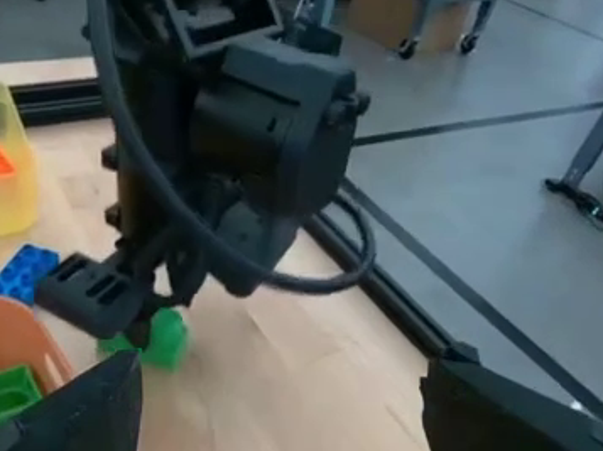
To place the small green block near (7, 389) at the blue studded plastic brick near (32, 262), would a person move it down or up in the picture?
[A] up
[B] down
[A] up
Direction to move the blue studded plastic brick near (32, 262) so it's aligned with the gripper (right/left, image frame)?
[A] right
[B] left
[A] right
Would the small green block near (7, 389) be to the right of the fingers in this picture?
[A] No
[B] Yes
[A] No
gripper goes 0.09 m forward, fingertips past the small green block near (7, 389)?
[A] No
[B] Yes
[A] No
